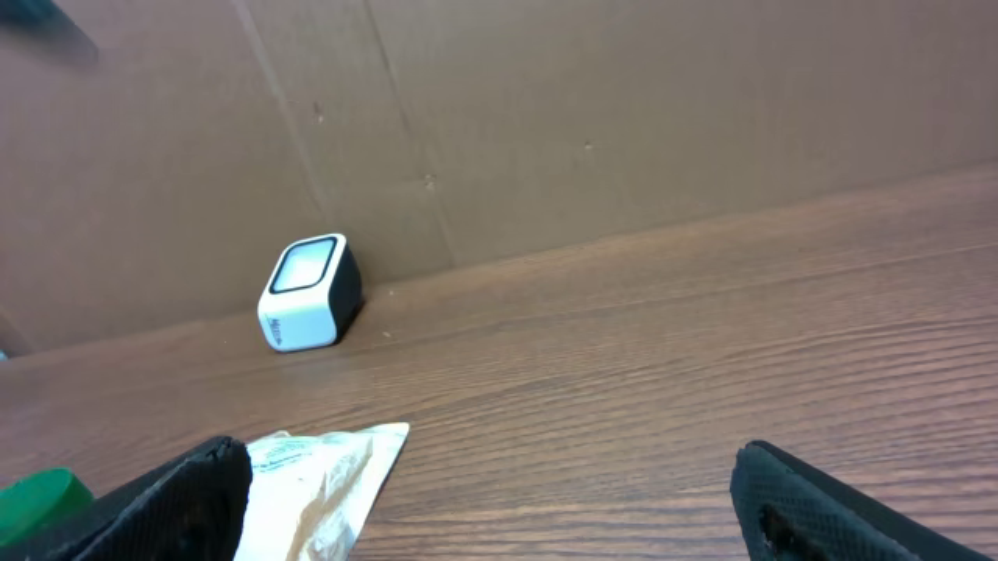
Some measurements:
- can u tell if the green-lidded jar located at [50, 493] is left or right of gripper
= left
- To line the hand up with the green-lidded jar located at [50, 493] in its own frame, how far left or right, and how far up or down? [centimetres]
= left: 25.8; down: 16.2
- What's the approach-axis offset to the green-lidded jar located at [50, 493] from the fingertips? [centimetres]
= 13.9
